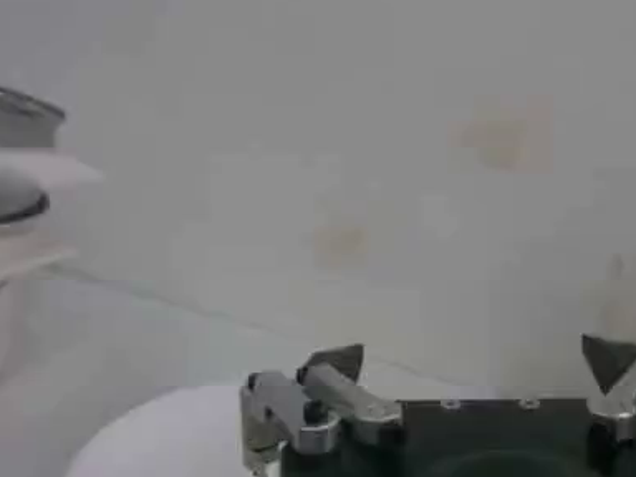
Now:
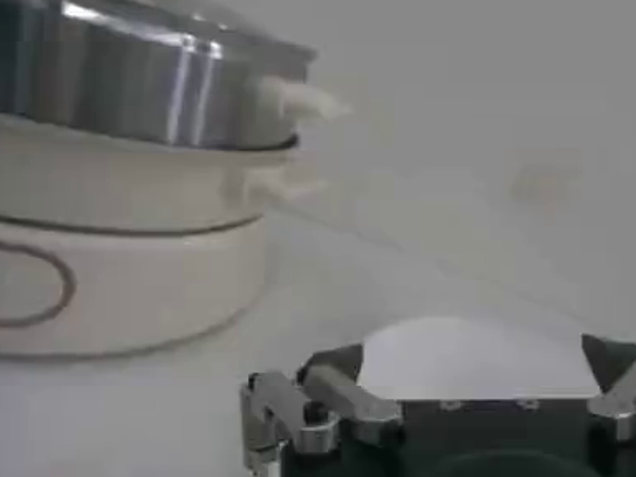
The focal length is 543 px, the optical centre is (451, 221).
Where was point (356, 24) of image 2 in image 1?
[152, 79]
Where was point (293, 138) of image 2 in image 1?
[39, 204]
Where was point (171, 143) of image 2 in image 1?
out of view
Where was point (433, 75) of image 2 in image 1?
[235, 131]
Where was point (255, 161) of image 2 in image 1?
out of view
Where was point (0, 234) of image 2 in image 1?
out of view
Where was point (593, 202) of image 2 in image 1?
[401, 253]
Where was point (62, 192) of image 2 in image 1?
out of view
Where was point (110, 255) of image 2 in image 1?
out of view
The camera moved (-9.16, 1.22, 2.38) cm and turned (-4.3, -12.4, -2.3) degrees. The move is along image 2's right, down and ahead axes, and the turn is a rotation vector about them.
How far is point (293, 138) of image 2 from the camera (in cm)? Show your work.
In image 1: (39, 204)
Lens distortion: too large to triangulate
Depth ≈ 43.4 cm
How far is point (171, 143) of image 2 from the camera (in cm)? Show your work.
In image 1: out of view, so can't triangulate
Depth ≈ 31.3 cm
